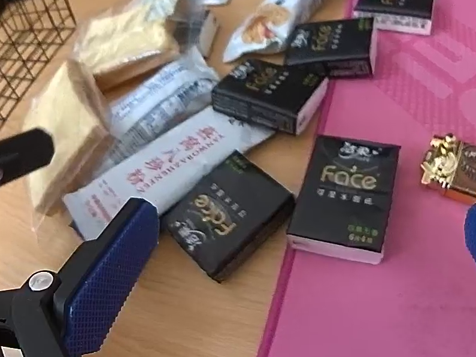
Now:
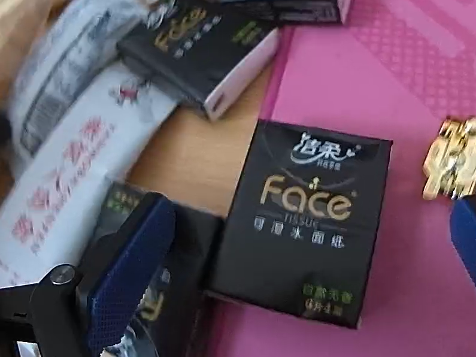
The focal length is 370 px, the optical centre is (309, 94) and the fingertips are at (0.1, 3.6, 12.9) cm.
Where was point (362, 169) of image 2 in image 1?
[383, 161]
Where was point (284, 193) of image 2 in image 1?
[335, 174]
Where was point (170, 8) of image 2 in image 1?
[248, 67]
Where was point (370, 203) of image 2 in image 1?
[387, 180]
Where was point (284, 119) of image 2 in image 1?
[333, 134]
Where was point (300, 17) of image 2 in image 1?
[343, 72]
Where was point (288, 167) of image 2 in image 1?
[337, 160]
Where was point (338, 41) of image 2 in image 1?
[366, 88]
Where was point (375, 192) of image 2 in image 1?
[390, 174]
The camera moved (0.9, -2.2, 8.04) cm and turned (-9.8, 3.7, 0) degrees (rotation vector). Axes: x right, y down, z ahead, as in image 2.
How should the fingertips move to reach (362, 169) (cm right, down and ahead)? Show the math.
Match in image 1: (383, 161)
Lens distortion: small
With the camera's turn undone = (383, 161) rotated by (9.8, -3.7, 0) degrees = (357, 97)
Shift in y = 97 - 169 = -72 px
Pixels from centre = 97 - 94 = 3 px
Depth = (focal length * move down - pixels from centre * move ahead) / shift = (370 * (-2.2) - 3 * 8.04) / (-72) = (-814 - 24.12) / (-72) = -838.12 / (-72) = 11.6 cm
Right of the camera = (x - centre x) * depth / focal length = (362 - 309) * 11.6 / 370 = 1.7 cm
Down from the camera = (y - centre y) * depth / focal length = (169 - 94) * 11.6 / 370 = 2.4 cm
Offset = (right, down, depth) - fingertips = (1.7, 2.4, 11.6) - (0.1, 3.6, 12.9) = (1.6, -1.2, -1.3) cm
If I closed now, would that point be between the fingertips? maybe
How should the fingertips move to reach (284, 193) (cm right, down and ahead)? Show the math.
Match in image 1: (335, 174)
Lens distortion: small
With the camera's turn undone = (335, 174) rotated by (9.8, -3.7, 0) degrees = (311, 109)
Shift in y = 109 - 193 = -84 px
Pixels from centre = 109 - 94 = 15 px
Depth = (focal length * move down - pixels from centre * move ahead) / shift = (370 * (-2.2) - 15 * 8.04) / (-84) = (-814 - 120.6) / (-84) = -934.6 / (-84) = 11.1 cm
Right of the camera = (x - centre x) * depth / focal length = (284 - 309) * 11.1 / 370 = -0.8 cm
Down from the camera = (y - centre y) * depth / focal length = (193 - 94) * 11.1 / 370 = 3.0 cm
Offset = (right, down, depth) - fingertips = (-0.8, 3.0, 11.1) - (0.1, 3.6, 12.9) = (-0.9, -0.6, -1.8) cm
If I closed now, would that point be between the fingertips? maybe
